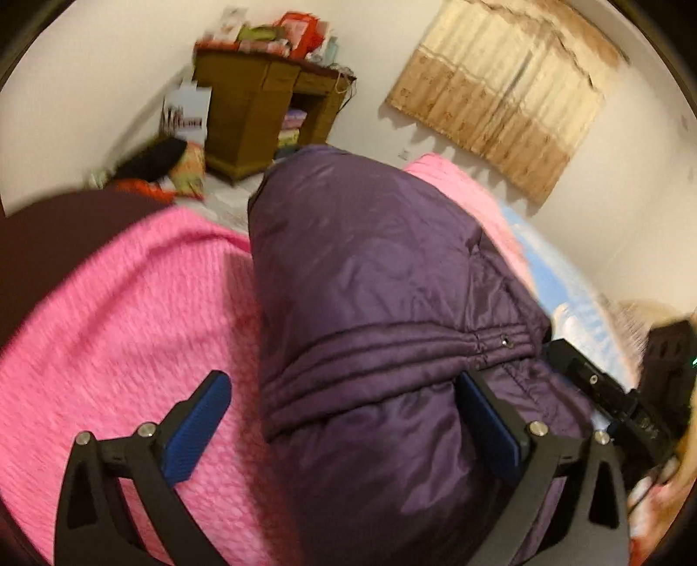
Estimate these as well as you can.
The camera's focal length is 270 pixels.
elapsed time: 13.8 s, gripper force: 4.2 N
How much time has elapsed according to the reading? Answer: The elapsed time is 13.8 s.
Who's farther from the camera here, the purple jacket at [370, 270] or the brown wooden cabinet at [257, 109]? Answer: The brown wooden cabinet.
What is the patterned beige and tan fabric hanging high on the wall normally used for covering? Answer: Windows
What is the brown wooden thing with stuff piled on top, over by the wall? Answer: It is a wooden desk or cabinet.
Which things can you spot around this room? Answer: Purple garment, pink cloth, gripper, wooden desk, curtain
